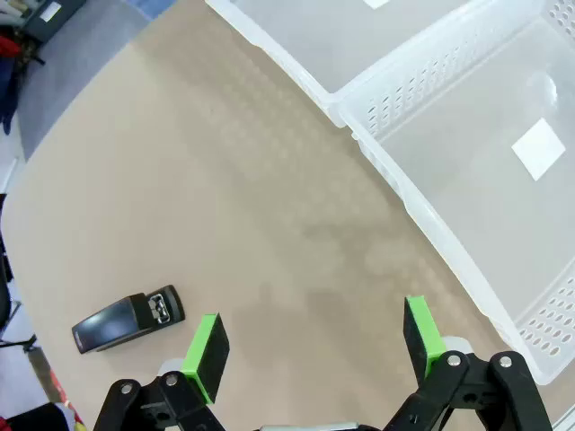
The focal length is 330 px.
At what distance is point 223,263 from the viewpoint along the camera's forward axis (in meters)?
0.263

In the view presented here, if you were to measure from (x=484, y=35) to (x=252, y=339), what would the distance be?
0.313m

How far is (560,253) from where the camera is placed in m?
0.201

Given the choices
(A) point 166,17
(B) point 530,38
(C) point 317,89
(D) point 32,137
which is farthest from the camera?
(D) point 32,137

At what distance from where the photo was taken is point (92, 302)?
29.0 cm

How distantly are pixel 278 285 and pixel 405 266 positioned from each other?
3.87 inches

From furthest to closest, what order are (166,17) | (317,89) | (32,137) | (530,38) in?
(32,137)
(166,17)
(530,38)
(317,89)

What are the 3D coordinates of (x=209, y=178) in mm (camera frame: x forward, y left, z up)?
(273, 68, 36)

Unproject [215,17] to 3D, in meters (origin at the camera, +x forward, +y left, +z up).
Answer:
(0.293, 0.078, 0.215)

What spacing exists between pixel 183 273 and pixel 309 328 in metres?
0.116

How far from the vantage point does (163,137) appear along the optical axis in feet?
0.947

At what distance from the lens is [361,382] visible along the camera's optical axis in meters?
0.229

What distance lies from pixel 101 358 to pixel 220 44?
34.6 cm

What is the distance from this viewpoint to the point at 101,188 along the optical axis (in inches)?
11.83

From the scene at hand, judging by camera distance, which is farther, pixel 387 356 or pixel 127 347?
pixel 127 347

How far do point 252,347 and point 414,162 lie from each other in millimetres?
194

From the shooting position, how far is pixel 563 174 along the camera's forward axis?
20.5cm

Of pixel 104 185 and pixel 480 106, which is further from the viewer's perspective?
pixel 104 185

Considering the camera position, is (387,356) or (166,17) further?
(166,17)

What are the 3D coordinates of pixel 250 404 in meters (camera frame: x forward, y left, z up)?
(0.246, 0.033, -0.156)

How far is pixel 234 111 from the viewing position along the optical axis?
0.275 meters

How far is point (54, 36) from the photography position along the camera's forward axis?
175.2 centimetres

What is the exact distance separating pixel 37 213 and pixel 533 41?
1.936ft
